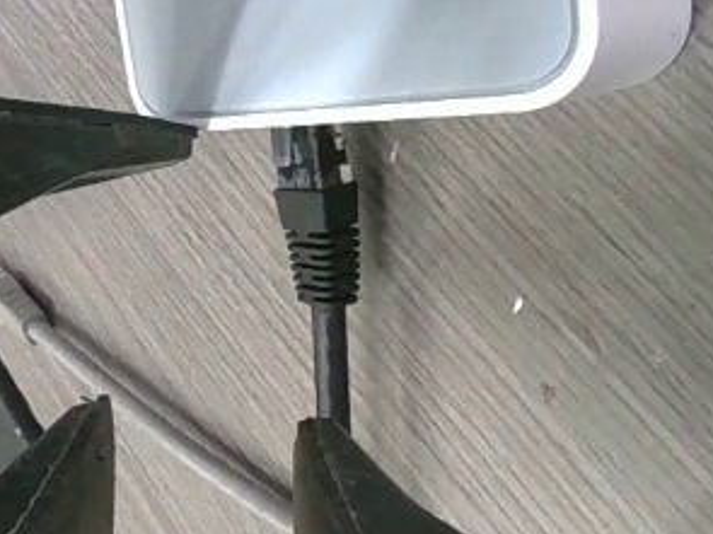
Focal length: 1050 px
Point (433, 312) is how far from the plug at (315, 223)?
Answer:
3 cm
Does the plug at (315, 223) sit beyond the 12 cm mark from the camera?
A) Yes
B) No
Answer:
A)
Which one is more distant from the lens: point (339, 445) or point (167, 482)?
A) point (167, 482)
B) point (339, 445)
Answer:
A)
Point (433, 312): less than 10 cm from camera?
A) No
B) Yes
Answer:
A)
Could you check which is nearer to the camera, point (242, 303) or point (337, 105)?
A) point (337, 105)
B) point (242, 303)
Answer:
A)
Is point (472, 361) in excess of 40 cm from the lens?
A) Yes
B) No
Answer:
B)
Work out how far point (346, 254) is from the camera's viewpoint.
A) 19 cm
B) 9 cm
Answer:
A)
